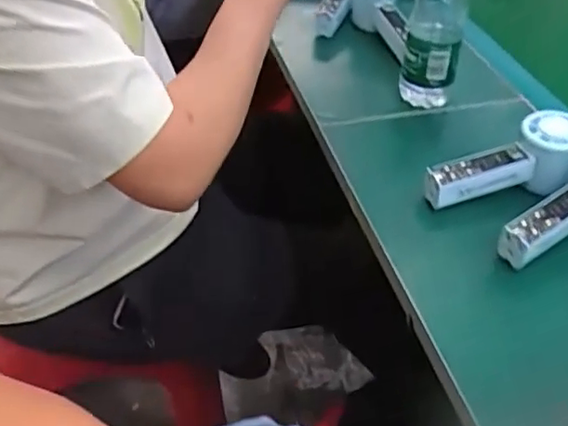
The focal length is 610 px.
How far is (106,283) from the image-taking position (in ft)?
2.16

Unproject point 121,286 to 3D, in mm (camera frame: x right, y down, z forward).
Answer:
(-173, 78, 662)

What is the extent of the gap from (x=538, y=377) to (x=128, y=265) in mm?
459

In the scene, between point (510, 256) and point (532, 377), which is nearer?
point (510, 256)

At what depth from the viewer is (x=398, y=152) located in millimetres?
690

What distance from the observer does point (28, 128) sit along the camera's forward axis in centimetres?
46.6

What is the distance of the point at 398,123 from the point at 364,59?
7.31 inches

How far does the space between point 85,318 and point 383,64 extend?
19.14 inches

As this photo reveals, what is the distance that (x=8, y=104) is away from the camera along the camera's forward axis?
46.4cm

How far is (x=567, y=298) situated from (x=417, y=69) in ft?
0.94

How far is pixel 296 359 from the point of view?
1.27m

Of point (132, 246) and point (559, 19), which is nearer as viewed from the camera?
point (132, 246)

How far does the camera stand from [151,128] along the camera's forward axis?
18.93 inches

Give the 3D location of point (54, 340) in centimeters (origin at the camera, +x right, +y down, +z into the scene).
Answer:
(-24.9, 13.9, 67.8)

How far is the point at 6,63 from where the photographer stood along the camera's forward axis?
1.473 ft

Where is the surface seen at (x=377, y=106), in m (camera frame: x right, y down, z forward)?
(0.118, -0.133, 0.755)

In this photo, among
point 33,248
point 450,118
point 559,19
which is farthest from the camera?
point 559,19

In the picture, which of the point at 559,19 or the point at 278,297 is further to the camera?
the point at 559,19

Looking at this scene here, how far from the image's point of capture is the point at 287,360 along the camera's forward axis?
1275mm

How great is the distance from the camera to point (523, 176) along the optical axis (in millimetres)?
555

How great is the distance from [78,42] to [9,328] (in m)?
0.36

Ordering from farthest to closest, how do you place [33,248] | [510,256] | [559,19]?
[559,19] → [33,248] → [510,256]

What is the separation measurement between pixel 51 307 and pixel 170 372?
0.52 meters
